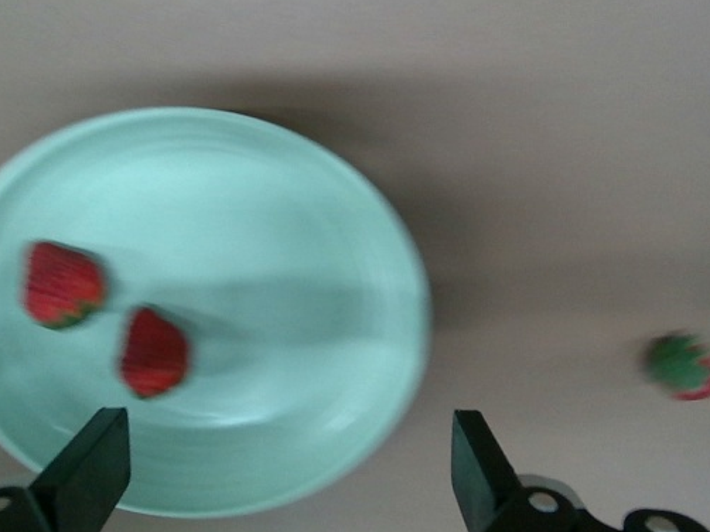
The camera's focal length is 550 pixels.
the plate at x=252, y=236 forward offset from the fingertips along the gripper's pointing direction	8.3 centimetres
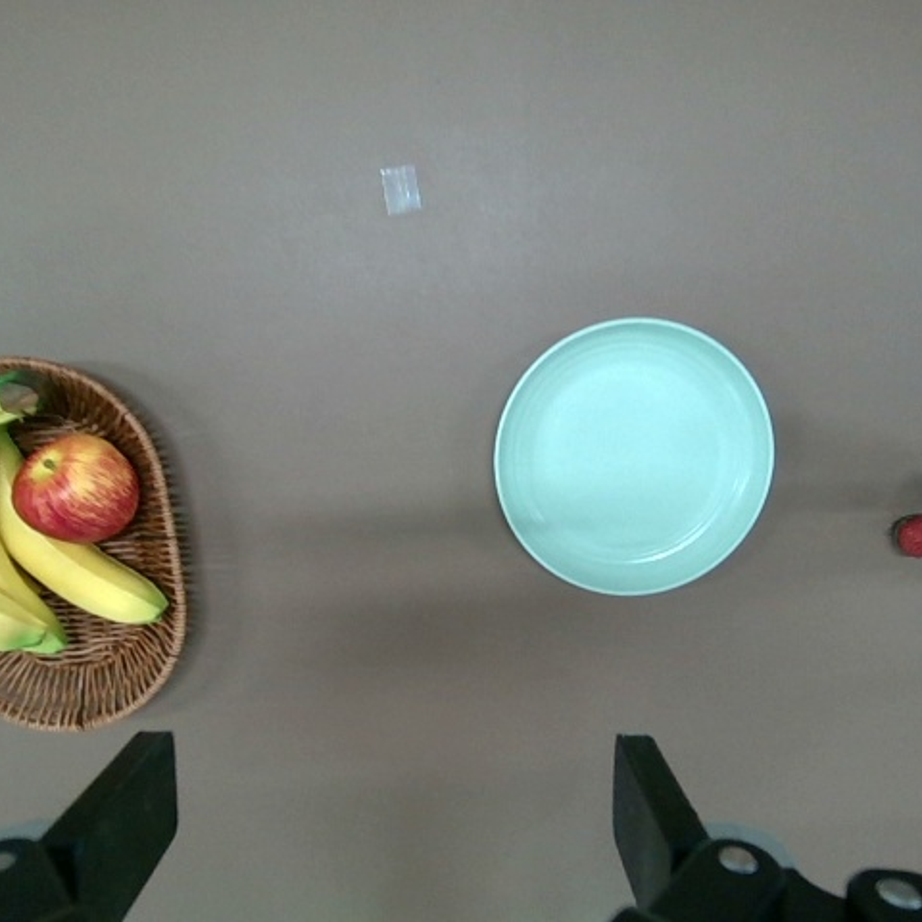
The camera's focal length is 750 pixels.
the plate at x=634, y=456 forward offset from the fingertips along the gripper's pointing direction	38.5 centimetres
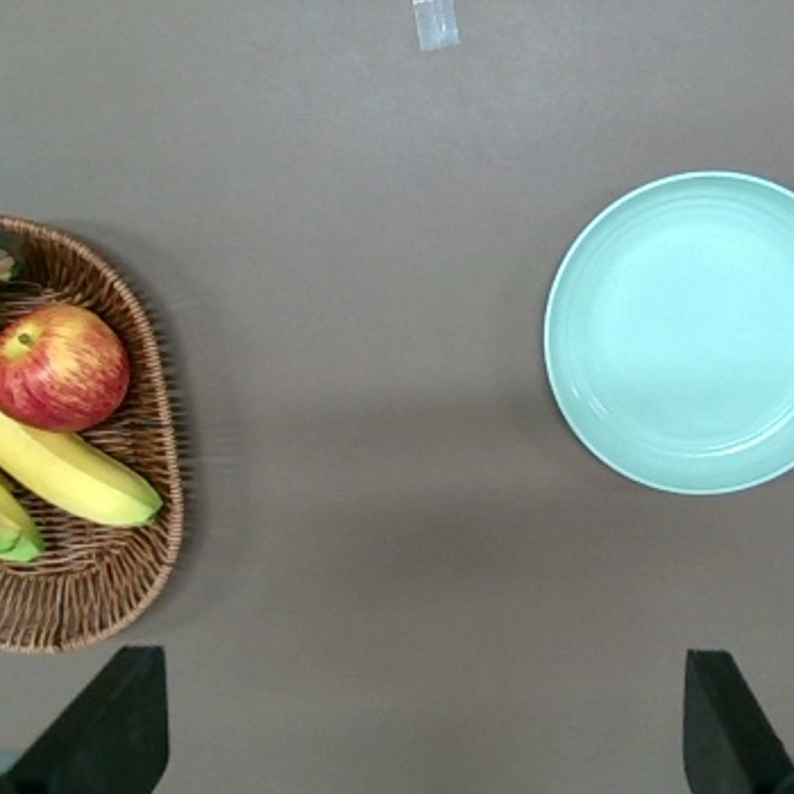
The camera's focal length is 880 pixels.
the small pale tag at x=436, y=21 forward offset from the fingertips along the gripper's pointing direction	38.7 centimetres
